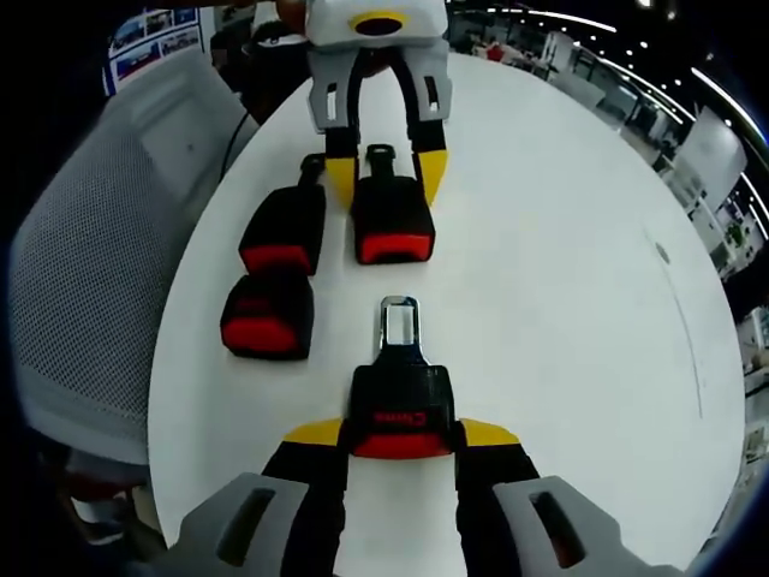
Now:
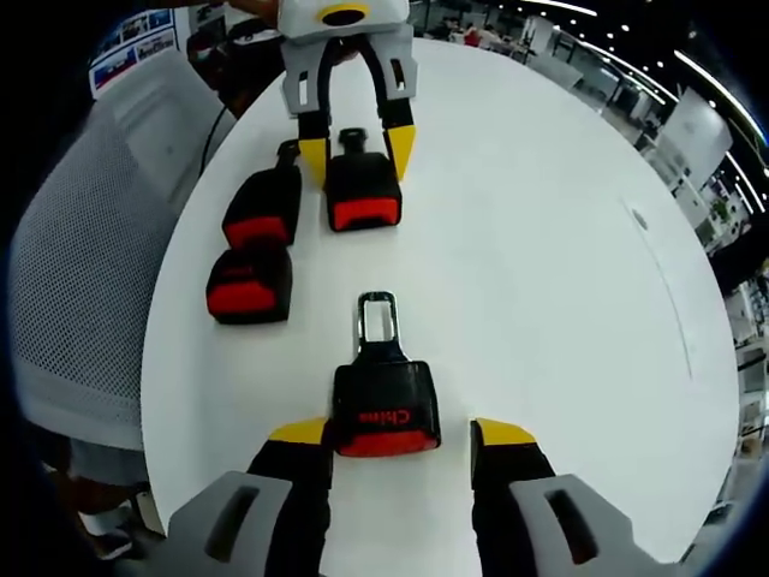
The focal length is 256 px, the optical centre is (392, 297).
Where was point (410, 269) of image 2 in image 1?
[439, 309]
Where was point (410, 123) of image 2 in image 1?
[442, 147]
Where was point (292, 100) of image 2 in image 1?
[319, 113]
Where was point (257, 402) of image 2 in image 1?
[272, 437]
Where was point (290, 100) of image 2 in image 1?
[317, 113]
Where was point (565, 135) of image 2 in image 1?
[592, 160]
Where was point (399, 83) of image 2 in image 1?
[432, 103]
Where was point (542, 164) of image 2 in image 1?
[572, 193]
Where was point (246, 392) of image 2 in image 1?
[261, 427]
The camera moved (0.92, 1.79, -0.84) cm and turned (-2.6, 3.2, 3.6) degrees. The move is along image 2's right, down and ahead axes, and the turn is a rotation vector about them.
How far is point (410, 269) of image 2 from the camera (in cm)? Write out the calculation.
Same point in image 1: (439, 309)
Lens distortion: small
Corrected for the turn = (439, 309) rotated by (2.6, -3.2, -3.6) degrees = (425, 295)
Shift in y = 295 - 269 = 26 px
Pixels from centre = 295 - 297 = -2 px
Depth = (focal length · move down - pixels from centre · move ahead) / shift = (256 · 1.79 - (-2) · (-0.84)) / 26 = (458.24 - 1.68) / 26 = 456.56 / 26 = 17.6 cm
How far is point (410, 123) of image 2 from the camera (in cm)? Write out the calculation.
Same point in image 1: (442, 147)
Lens distortion: too large to triangulate
Depth ≈ 16.4 cm
